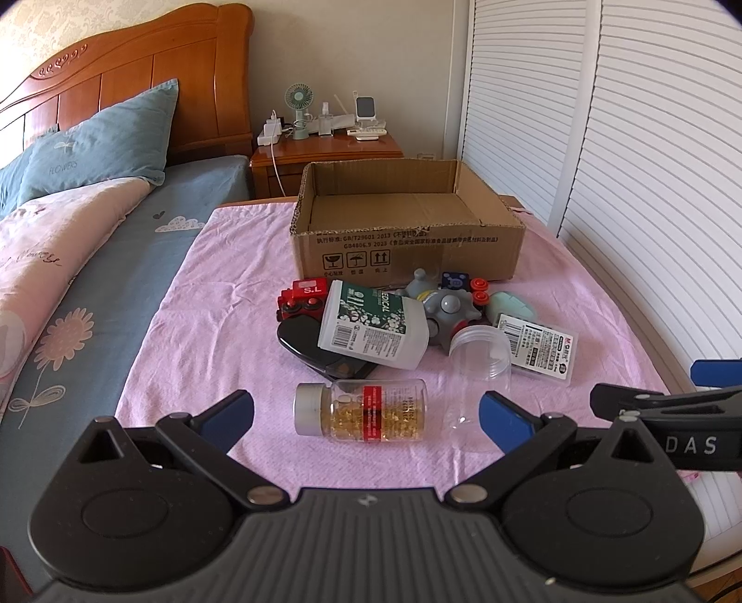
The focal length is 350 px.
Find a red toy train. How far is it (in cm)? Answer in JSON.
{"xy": [302, 299], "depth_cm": 32.8}
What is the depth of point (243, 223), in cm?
50.2
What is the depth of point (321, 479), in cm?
22.3
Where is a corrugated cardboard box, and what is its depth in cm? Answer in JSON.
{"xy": [408, 241], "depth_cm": 33.7}
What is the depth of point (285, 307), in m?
0.319
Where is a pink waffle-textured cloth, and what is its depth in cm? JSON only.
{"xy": [223, 297], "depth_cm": 37.1}
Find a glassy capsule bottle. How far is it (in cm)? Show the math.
Location: (367, 411)
Edge pixels: (293, 411), (425, 410)
Span in the image = √((425 - 293)² + (411 - 410)²) = 132 px
Physical span ≈ 8.9 cm
Depth = focal length · physical span / span in the image = 350 · 8.9 / 132 = 23.6 cm
